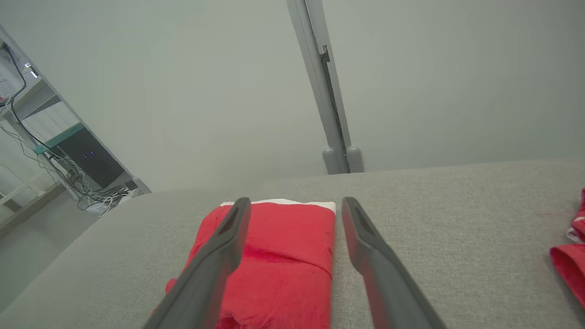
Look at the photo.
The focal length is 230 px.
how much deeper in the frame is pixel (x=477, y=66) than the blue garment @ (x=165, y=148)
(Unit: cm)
I don't see the blue garment anywhere in the frame.
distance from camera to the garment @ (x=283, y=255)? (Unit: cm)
I'd say 20.4 cm.
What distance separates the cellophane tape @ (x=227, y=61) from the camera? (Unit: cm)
I can't spot any cellophane tape.
